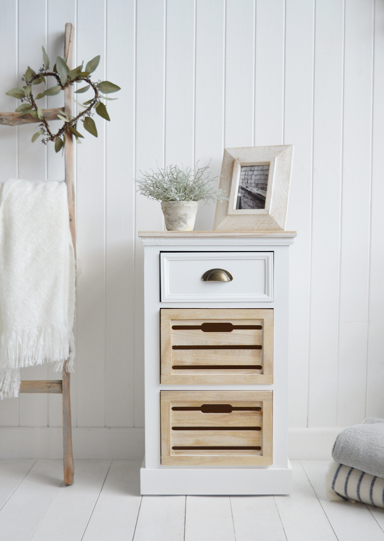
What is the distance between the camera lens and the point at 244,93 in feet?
5.04

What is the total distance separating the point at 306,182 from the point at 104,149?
78cm

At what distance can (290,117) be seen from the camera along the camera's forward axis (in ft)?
5.04

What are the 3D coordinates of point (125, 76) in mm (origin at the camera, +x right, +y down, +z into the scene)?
(-251, -729, 1531)

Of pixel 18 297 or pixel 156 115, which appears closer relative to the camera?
pixel 18 297

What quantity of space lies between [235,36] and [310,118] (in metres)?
0.42

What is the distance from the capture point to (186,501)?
4.07 feet

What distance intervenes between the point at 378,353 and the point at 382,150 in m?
0.78

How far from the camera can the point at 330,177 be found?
5.08 feet

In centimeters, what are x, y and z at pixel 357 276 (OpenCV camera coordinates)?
(63, 2, 156)

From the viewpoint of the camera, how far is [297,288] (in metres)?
1.57

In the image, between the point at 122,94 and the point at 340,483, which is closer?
the point at 340,483

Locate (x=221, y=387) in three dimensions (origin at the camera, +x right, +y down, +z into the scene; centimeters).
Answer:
(9, 36, 126)

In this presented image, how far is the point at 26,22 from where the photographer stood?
153 cm

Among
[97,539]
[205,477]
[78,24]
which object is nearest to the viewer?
[97,539]

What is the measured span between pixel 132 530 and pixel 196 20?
1.70 metres

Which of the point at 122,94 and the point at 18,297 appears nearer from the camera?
the point at 18,297

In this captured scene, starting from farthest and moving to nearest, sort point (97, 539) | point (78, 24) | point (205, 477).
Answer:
1. point (78, 24)
2. point (205, 477)
3. point (97, 539)

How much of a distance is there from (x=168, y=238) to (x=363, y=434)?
0.83 meters

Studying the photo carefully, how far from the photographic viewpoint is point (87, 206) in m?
1.56

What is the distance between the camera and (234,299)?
125 centimetres

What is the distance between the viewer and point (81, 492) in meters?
1.31

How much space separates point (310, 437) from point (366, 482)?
1.27 feet
